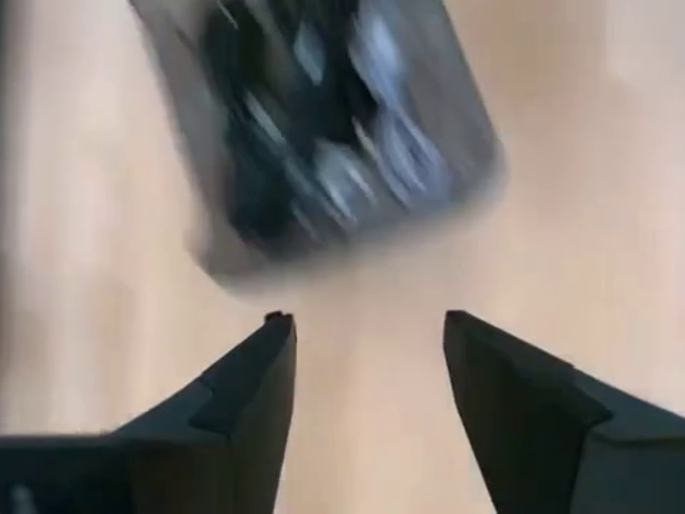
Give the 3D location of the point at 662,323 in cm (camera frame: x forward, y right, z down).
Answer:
(25.3, 17.3, 3.6)

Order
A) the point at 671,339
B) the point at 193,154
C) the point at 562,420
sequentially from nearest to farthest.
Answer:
1. the point at 562,420
2. the point at 671,339
3. the point at 193,154

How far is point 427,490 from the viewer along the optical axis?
0.263 meters

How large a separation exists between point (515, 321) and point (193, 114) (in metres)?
0.236

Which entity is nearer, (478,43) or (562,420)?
(562,420)

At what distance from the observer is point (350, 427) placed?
0.271 metres

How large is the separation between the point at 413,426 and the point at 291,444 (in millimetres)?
73

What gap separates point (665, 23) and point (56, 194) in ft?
1.276

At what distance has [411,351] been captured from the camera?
269 millimetres

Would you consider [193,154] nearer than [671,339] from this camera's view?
No

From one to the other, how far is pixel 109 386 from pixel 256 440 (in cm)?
26.8

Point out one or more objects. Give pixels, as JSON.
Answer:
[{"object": "tray", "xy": [445, 186]}]

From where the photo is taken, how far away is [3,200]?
1.027 ft

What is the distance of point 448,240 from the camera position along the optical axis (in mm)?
270

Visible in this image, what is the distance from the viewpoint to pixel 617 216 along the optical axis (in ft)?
0.850

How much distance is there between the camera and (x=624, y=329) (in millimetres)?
255

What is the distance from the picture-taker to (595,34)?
0.267 meters

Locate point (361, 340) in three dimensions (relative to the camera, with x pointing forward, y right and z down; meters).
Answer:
(0.274, 0.011, 0.049)
